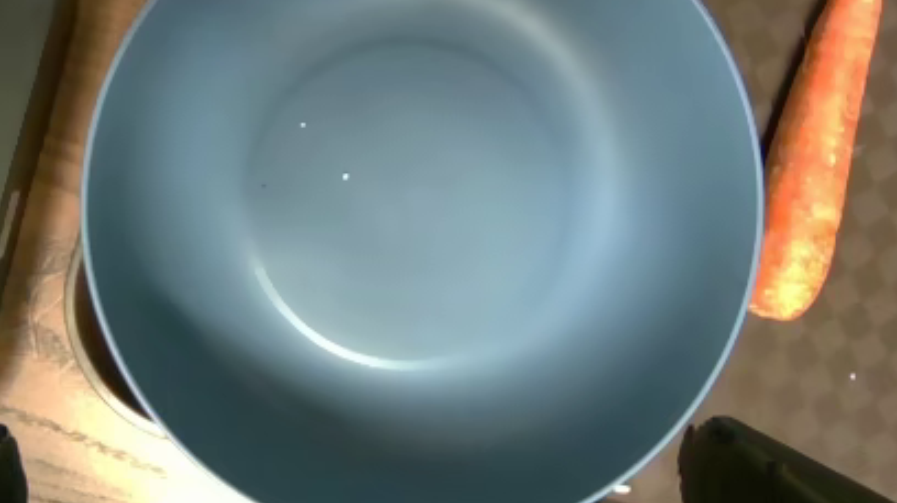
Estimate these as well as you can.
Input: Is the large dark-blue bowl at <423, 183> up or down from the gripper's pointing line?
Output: Down.
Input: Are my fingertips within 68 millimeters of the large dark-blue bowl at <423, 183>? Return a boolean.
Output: False
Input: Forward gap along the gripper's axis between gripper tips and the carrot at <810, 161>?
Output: 15.6 centimeters.
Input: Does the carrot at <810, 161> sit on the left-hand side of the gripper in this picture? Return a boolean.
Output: False
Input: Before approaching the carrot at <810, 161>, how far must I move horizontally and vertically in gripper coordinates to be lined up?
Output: 15.9 centimeters right / 2.1 centimeters down.
